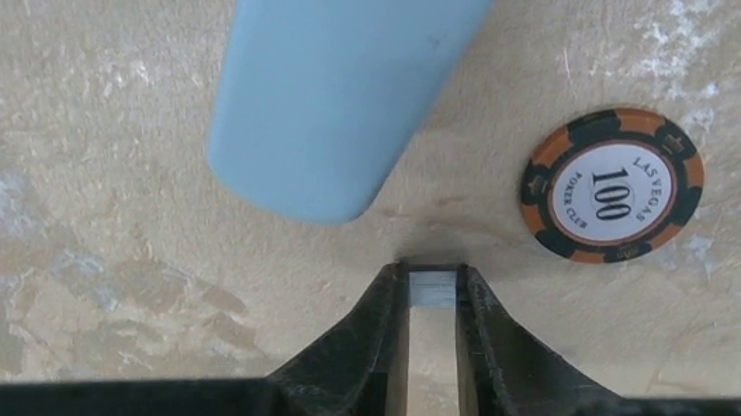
- Estimate the poker chip's real width, not how big it looks in the image. I need it in inches. Digits only.
= 1.5
- Estimate the distance between the camera and the poker chip. I need it in inches. Digits only.
= 5.3
